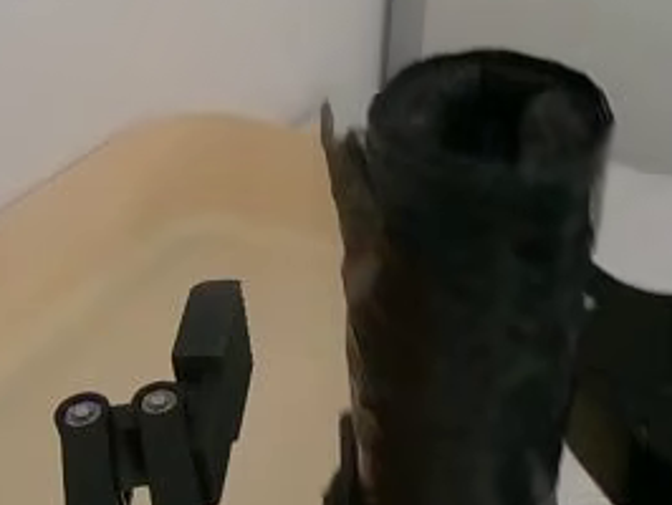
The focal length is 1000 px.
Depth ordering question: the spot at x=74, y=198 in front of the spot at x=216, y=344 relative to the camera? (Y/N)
N
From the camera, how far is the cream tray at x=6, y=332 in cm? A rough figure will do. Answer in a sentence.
It's roughly 55 centimeters from the lens.
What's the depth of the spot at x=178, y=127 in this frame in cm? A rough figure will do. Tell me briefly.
Looks like 63 centimeters.
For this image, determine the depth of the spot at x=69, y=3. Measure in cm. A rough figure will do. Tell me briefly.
52 centimeters.
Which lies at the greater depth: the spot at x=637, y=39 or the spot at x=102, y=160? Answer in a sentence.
I'd go with the spot at x=637, y=39.
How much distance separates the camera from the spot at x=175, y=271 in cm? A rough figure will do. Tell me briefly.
63 centimeters.
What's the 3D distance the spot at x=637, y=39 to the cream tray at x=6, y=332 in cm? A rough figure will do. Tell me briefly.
About 56 centimeters apart.
